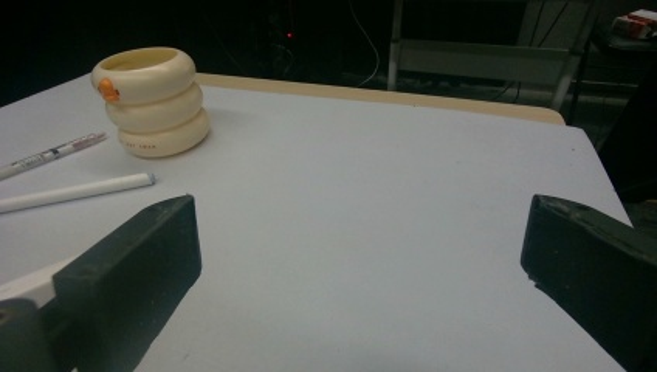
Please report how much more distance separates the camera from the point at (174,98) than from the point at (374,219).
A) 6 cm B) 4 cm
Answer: A
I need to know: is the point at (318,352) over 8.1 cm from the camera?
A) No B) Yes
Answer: B
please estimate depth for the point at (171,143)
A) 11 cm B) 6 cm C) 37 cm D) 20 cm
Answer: C
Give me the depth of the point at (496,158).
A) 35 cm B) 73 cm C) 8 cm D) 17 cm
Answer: A
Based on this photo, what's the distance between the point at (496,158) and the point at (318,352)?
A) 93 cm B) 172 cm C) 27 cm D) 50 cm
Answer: C
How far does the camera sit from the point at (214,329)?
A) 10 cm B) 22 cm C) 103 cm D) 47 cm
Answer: B
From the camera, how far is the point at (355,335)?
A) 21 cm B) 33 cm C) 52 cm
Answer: A
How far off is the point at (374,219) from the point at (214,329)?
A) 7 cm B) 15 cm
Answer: B
